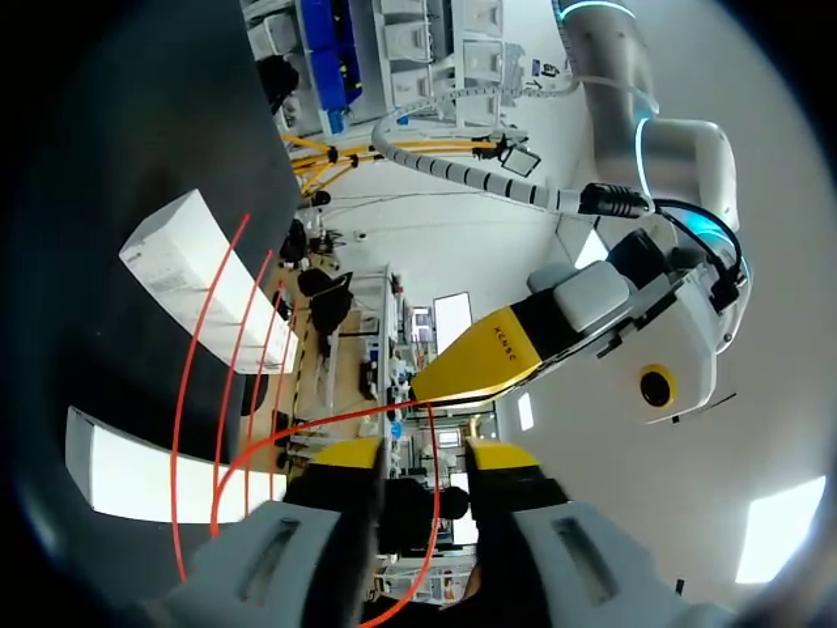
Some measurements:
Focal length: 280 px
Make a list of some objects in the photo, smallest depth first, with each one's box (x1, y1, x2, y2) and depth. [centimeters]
white plastic bin: [456, 94, 500, 126]; 131.5 cm
yellow tripod: [281, 135, 497, 199]; 173.6 cm

